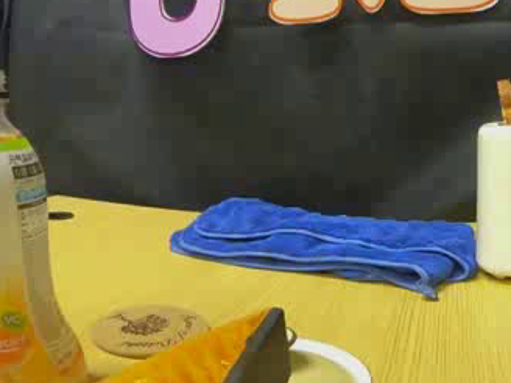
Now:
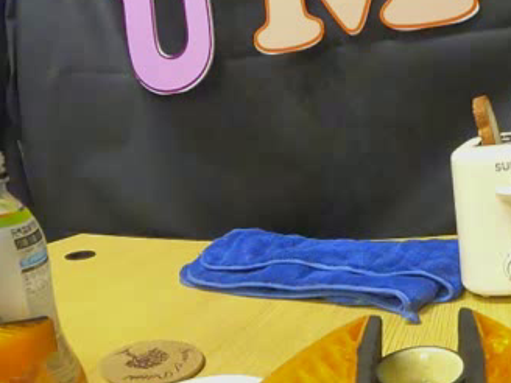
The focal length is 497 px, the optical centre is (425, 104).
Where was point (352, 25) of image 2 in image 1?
[371, 3]
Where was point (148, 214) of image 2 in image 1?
[133, 180]
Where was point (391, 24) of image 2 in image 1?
[410, 6]
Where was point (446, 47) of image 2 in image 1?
[461, 34]
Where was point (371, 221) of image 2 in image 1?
[372, 202]
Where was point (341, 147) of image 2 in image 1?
[344, 125]
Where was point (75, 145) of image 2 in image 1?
[61, 103]
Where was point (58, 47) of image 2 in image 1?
[57, 1]
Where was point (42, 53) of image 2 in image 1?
[39, 6]
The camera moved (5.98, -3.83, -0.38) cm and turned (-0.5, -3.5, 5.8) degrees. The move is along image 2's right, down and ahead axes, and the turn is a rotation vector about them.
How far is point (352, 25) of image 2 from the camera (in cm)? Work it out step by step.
Match in image 1: (371, 3)
Lens distortion: too large to triangulate
Estimated depth ≈ 80.3 cm
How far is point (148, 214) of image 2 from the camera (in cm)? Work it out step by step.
Match in image 1: (133, 180)
Lens distortion: too large to triangulate
Estimated depth ≈ 88.6 cm
